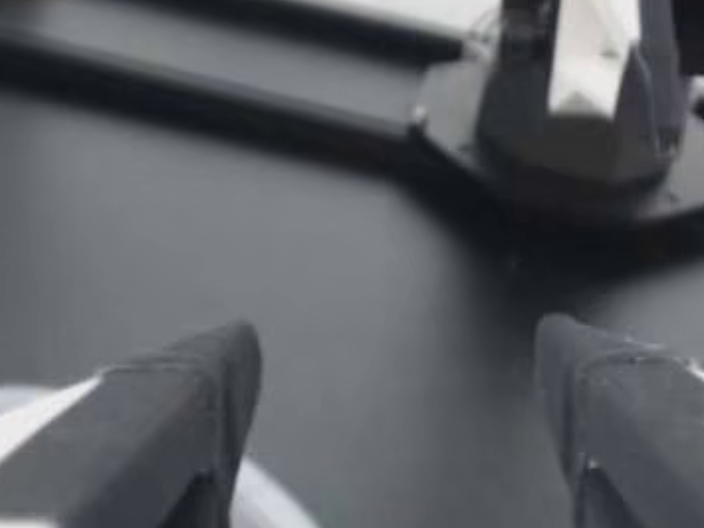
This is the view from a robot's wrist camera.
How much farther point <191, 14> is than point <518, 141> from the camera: 155 millimetres.
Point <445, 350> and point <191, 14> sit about 387 millimetres from each other.
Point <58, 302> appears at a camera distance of 602 millimetres.
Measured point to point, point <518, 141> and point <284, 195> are 141 millimetres apart.
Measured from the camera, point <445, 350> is 613 millimetres away.
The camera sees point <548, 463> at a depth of 553 millimetres.
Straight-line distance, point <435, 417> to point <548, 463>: 55 millimetres.
